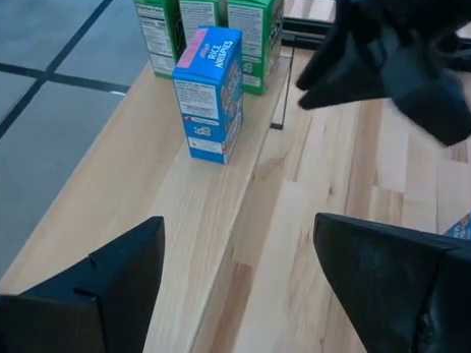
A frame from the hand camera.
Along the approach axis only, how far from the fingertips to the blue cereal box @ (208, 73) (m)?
0.188 m
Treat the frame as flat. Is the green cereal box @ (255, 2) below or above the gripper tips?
above
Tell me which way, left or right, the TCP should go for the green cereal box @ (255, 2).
right
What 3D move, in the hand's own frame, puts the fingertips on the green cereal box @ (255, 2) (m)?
right by 0.036 m, up by 0.103 m, forward by 0.263 m
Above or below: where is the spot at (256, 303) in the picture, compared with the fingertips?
below
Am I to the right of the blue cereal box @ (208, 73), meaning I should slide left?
yes
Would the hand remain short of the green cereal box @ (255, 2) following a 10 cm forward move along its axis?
yes
